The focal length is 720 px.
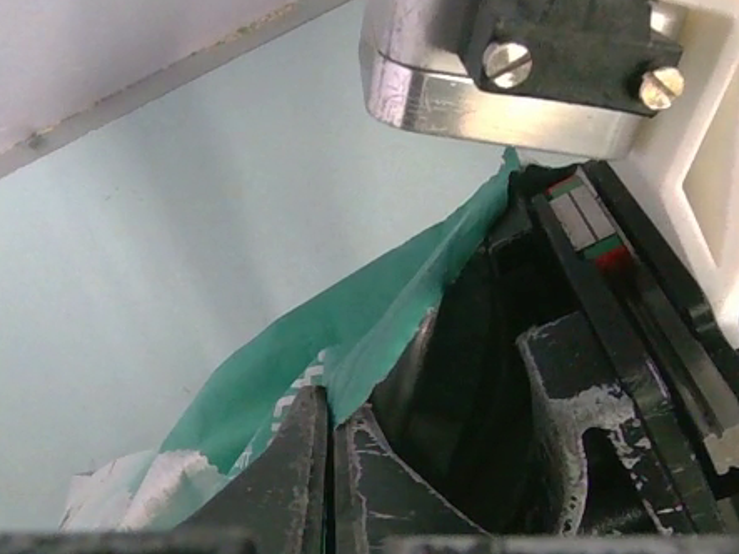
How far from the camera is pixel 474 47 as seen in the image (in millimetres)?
96

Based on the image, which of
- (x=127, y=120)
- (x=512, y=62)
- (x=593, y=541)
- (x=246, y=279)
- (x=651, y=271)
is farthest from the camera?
(x=127, y=120)

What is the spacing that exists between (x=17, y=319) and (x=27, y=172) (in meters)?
0.111

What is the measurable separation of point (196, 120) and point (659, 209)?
0.454 metres

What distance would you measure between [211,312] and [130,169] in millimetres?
126

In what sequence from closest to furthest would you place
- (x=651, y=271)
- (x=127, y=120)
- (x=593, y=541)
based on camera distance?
1. (x=593, y=541)
2. (x=651, y=271)
3. (x=127, y=120)

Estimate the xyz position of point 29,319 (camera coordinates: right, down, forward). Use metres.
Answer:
(-0.234, 0.029, 0.482)

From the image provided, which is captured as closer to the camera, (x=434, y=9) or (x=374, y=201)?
(x=434, y=9)

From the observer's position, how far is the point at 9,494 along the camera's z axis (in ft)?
1.462

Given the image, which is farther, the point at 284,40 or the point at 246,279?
the point at 284,40

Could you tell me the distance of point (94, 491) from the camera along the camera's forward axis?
441 mm

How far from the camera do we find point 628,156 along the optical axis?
109mm

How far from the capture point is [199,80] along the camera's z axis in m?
0.530

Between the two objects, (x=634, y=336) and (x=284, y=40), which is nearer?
(x=634, y=336)

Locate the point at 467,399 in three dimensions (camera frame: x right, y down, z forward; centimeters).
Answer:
(2.2, 2.8, 16.1)

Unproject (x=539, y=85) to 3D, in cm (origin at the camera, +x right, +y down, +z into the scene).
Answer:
(2.2, -2.5, 9.7)

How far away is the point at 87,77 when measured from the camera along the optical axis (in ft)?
1.690

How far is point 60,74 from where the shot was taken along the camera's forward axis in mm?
502

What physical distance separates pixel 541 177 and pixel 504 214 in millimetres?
11

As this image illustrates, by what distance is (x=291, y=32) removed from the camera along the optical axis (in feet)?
1.761

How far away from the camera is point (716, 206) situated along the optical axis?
10.8 cm

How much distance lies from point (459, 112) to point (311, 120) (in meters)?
0.424

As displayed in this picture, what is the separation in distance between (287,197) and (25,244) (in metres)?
0.190
